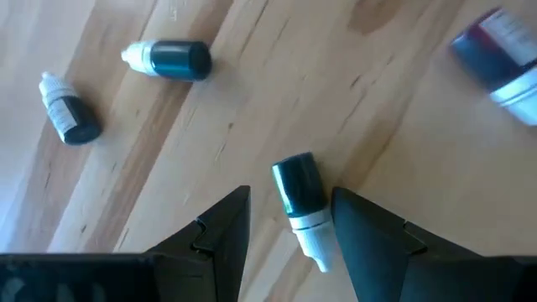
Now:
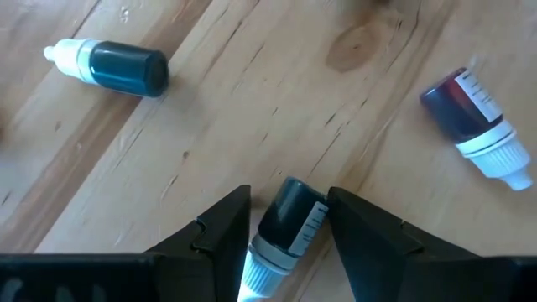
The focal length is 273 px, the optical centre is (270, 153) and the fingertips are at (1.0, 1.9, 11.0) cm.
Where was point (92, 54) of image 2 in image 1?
[151, 52]
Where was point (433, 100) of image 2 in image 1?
[462, 47]
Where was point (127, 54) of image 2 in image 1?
[175, 48]
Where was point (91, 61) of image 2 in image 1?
[152, 59]
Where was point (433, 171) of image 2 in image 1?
[466, 122]
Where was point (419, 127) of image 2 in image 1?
[451, 78]
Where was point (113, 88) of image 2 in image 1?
[170, 78]
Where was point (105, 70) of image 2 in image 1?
[161, 64]
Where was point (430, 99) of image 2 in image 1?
[459, 47]
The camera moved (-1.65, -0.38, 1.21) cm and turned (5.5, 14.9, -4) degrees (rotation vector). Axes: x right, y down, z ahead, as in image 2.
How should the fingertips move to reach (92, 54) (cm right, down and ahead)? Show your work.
Same point in image 1: (151, 52)
Lens distortion: small
With the camera's turn undone = (151, 52) rotated by (-5.5, -14.9, 4) degrees = (68, 56)
Disparity in x = 68 - 92 = -24 px
Pixels from centre = 68 - 270 = -202 px
Depth = (focal length * move right - pixels from centre * move ahead) / disparity = (273 * (-1.65) - (-202) * 1.21) / (-24) = (-450.45 - (-244.42)) / (-24) = -206.03 / (-24) = 8.6 cm
Right of the camera = (x - centre x) * depth / focal length = (92 - 270) * 8.6 / 273 = -5.6 cm
Down from the camera = (y - centre y) * depth / focal length = (54 - 153) * 8.6 / 273 = -3.1 cm
Offset = (right, down, depth) - fingertips = (-5.6, -3.1, 8.6) - (1.0, 1.9, 11.0) = (-6.6, -5.0, -2.4) cm
Would closing now pinch that exact spot? no
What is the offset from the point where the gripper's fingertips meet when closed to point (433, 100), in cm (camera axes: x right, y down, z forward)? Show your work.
Same point in image 1: (462, 47)
Lens distortion: small
With the camera's turn undone = (462, 47) rotated by (-5.5, -14.9, 4) degrees = (372, 97)
Disparity in x = 372 - 433 = -61 px
Pixels from centre = 372 - 270 = 102 px
Depth = (focal length * move right - pixels from centre * move ahead) / disparity = (273 * (-1.65) - 102 * 1.21) / (-61) = (-450.45 - 123.42) / (-61) = -573.87 / (-61) = 9.4 cm
Right of the camera = (x - centre x) * depth / focal length = (433 - 270) * 9.4 / 273 = 5.6 cm
Down from the camera = (y - centre y) * depth / focal length = (100 - 153) * 9.4 / 273 = -1.8 cm
Offset = (right, down, depth) - fingertips = (5.6, -1.8, 9.4) - (1.0, 1.9, 11.0) = (4.6, -3.7, -1.6) cm
Would closing now pinch that exact spot? no
